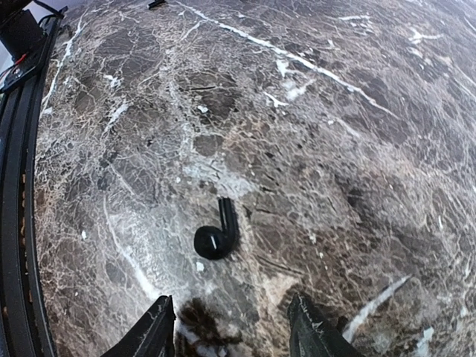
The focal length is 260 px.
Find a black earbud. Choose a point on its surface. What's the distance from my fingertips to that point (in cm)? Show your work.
Where the fingertips would meet: at (231, 308), depth ≈ 9.4 cm
Black earbud: at (213, 243), depth ≈ 10.6 cm
Forward = object depth − fingertip depth = 10.6 − 9.4 = 1.2 cm
Right of the fingertips ≈ -0.8 cm
Down from the fingertips ≈ -2.4 cm
Straight-line distance = √(forward² + right² + down²) = √(1.2² + (-0.8)² + (-2.4)²) = 2.8 cm
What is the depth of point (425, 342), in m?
0.076
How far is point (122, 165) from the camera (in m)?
0.145
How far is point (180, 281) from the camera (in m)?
0.109
